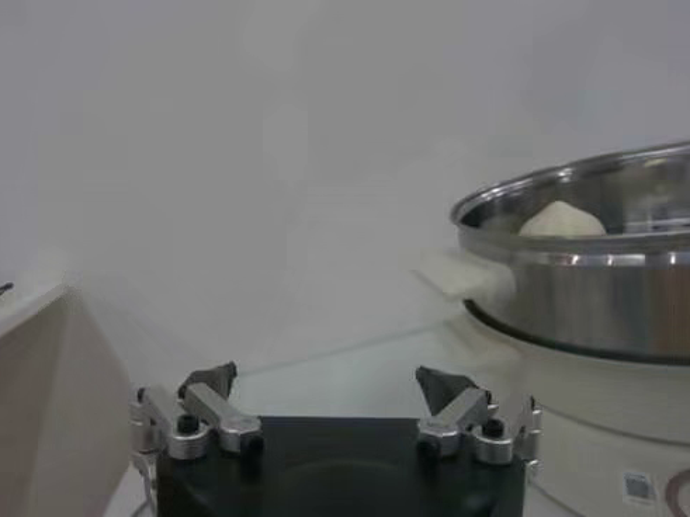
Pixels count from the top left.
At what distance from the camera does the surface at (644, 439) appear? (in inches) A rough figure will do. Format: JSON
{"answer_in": 11}
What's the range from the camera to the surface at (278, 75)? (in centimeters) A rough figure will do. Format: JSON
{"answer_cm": 59}
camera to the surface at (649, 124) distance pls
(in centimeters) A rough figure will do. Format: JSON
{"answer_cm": 64}
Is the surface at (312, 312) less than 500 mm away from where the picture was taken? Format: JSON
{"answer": false}
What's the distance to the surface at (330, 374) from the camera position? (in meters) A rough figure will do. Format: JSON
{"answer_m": 0.63}
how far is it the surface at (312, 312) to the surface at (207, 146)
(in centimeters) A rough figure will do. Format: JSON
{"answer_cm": 27}
